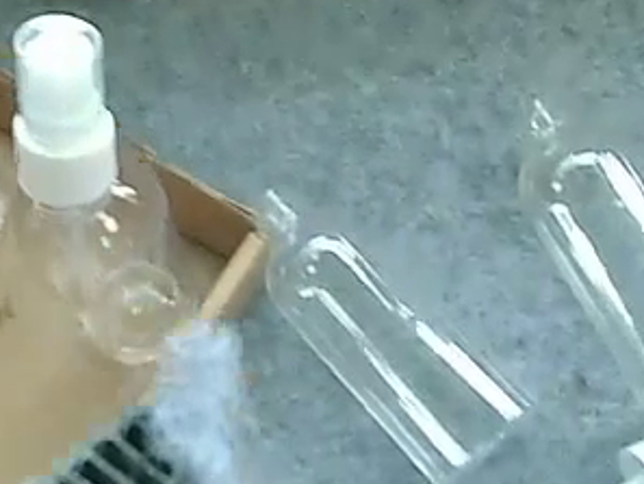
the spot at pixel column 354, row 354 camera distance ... 328 millimetres
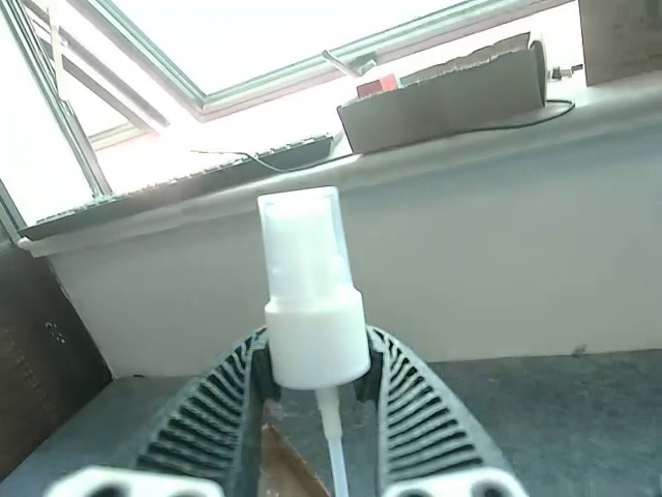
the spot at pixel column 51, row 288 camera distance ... 703 millimetres
